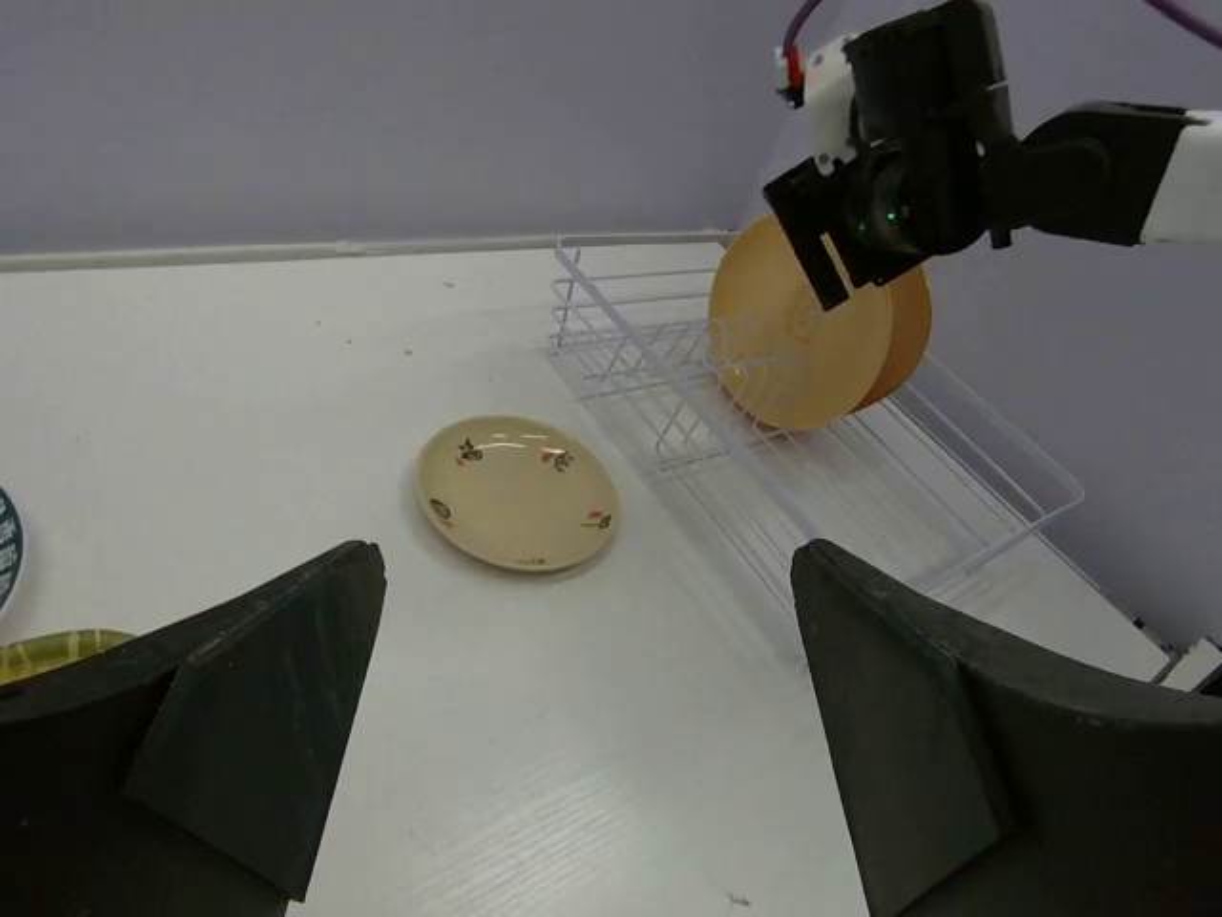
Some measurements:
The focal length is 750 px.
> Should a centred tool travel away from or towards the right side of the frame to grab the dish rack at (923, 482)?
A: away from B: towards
B
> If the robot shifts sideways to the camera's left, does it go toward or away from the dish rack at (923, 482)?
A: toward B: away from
B
